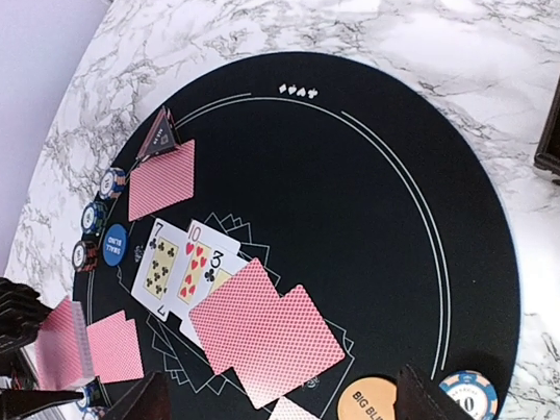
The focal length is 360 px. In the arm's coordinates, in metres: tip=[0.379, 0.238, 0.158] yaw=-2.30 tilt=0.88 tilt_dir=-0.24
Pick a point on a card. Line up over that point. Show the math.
Card: pixel (161, 263)
Spot straight below the gripper: (392, 345)
Error right in the image ≈ -0.219 m
Error up in the image ≈ 0.073 m
Image right, in the arm's axes = (cos(yaw), sin(yaw)) = (cos(-2.30), sin(-2.30)) = (-0.666, -0.746)
Image up, in the arm's axes = (-sin(yaw), cos(yaw)) = (0.746, -0.666)
Move = error right · image right + error up · image up = -0.219 · (-0.666, -0.746) + 0.073 · (0.746, -0.666) = (0.200, 0.115) m
Target = tip + move = (0.379, 0.238) + (0.200, 0.115) = (0.579, 0.353) m
Distance to move = √(0.200² + 0.115²) = 0.231 m
Lined up before moving (within 0.02 m)? 0.231 ≥ 0.02, so no
